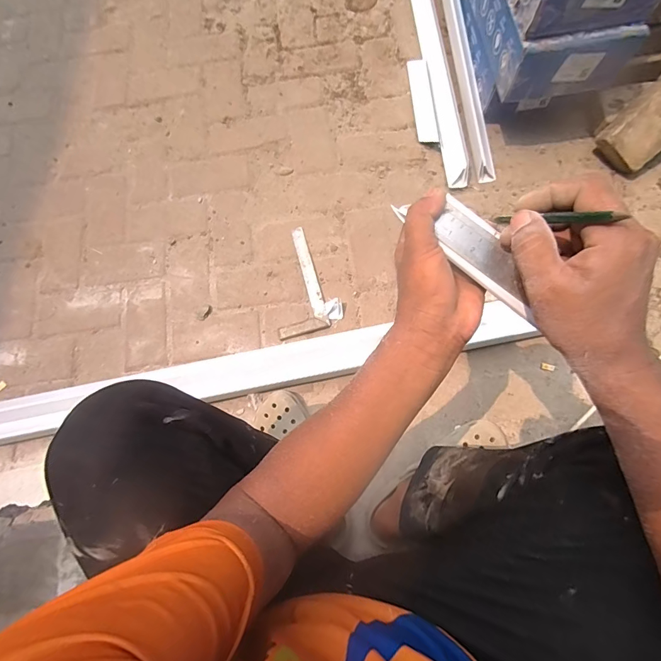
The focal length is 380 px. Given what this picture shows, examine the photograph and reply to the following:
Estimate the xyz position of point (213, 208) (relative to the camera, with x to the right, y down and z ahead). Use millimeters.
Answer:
(-289, -301, 951)

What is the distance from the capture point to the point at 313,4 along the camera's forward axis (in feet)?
3.829

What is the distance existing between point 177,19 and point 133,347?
42.20 inches

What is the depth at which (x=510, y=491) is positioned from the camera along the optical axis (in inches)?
16.39

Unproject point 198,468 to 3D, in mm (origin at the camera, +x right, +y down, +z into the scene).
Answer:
(-124, 129, 361)

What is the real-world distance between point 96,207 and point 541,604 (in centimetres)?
113.4

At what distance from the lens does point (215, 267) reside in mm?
890

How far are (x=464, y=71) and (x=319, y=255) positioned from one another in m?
0.601

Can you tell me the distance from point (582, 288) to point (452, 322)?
0.324 feet

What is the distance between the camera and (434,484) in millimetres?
584

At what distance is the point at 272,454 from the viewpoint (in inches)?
14.49

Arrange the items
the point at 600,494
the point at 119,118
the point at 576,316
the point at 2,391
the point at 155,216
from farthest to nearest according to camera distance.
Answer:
the point at 119,118 > the point at 155,216 > the point at 2,391 > the point at 600,494 > the point at 576,316

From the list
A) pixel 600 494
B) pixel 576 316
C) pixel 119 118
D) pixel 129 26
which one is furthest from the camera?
pixel 129 26

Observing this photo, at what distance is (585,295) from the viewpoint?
253 millimetres

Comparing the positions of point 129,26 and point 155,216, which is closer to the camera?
point 155,216

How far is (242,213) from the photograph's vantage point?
3.086 ft

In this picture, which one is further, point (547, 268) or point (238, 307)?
point (238, 307)

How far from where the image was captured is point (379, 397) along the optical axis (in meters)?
0.336

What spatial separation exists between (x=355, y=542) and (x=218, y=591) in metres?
0.507

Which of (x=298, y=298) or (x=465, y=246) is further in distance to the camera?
(x=298, y=298)

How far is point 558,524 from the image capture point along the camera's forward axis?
1.149 ft

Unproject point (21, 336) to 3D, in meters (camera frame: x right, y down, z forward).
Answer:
(-0.682, 0.013, 0.848)

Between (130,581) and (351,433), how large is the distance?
186 mm
